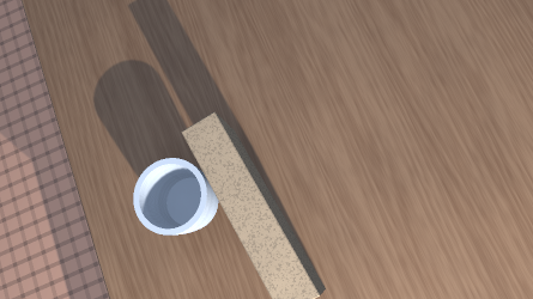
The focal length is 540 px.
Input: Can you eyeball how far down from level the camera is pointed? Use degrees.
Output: 76
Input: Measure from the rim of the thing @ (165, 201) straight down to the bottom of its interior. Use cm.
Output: 5.2
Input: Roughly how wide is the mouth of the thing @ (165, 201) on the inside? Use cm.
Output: 5.1
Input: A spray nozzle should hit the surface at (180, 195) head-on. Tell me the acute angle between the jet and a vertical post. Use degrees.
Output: 0
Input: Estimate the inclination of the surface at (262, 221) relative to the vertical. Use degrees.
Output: 90
